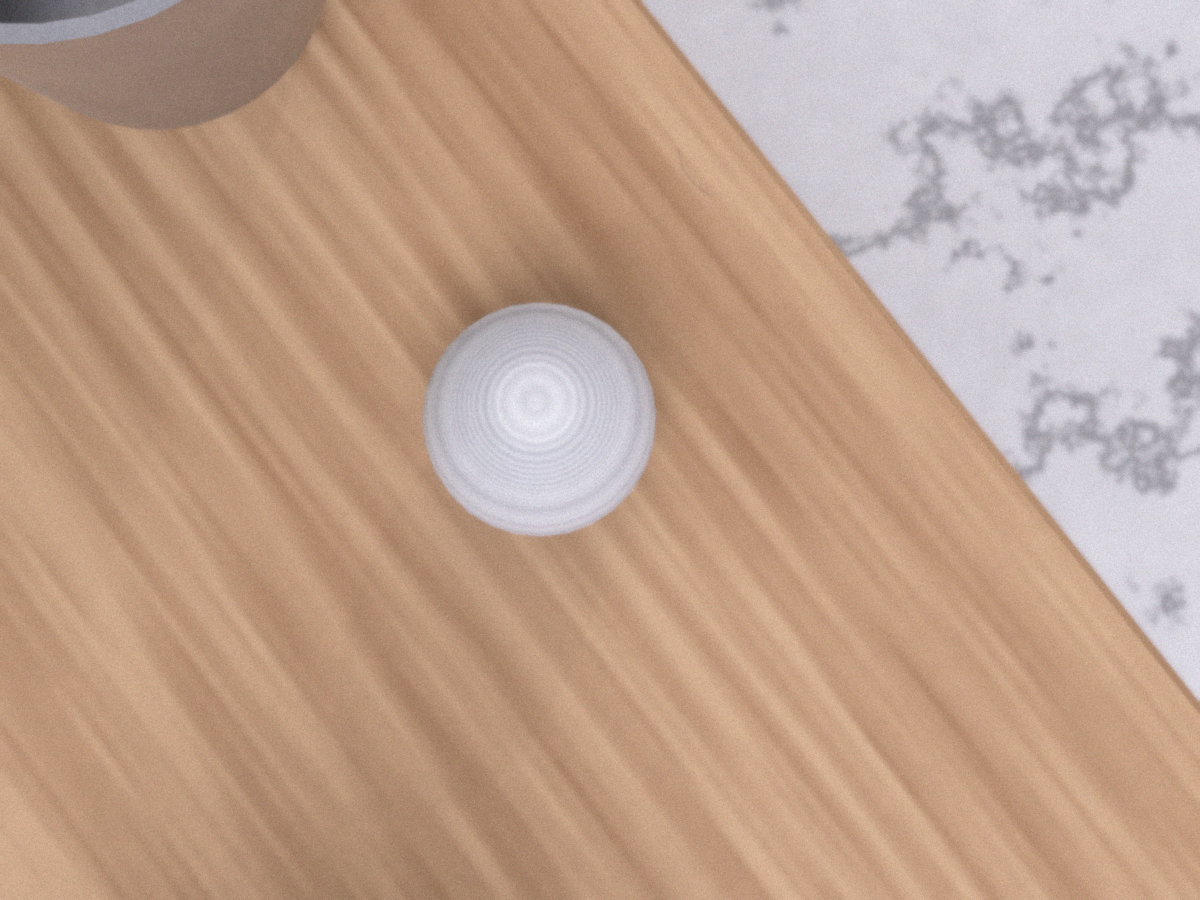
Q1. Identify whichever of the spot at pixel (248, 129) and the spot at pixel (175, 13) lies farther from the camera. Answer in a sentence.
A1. Of the spot at pixel (248, 129) and the spot at pixel (175, 13), the camera is farther from the spot at pixel (248, 129).

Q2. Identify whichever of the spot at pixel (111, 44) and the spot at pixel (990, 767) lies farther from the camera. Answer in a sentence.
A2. Of the spot at pixel (111, 44) and the spot at pixel (990, 767), the camera is farther from the spot at pixel (990, 767).

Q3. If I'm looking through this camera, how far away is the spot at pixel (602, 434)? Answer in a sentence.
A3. The distance between the lens and the spot at pixel (602, 434) is 0.332 metres.

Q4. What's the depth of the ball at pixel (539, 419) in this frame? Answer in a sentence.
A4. The camera sees the ball at pixel (539, 419) at a depth of 0.328 metres.

